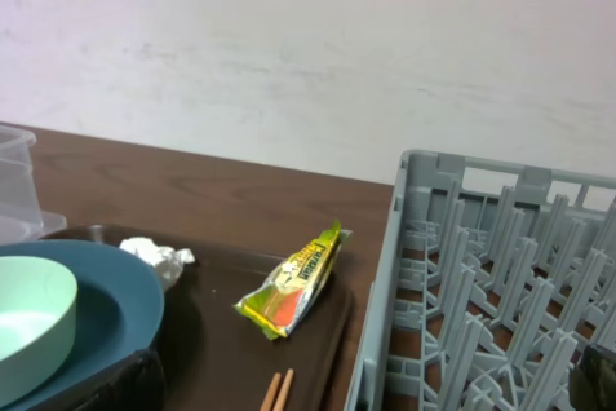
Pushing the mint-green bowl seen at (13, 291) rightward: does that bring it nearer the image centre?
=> yes
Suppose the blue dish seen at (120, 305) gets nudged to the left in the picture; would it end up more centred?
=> no
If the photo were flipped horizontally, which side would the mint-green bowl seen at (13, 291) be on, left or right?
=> right
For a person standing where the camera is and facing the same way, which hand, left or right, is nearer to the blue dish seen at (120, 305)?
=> left
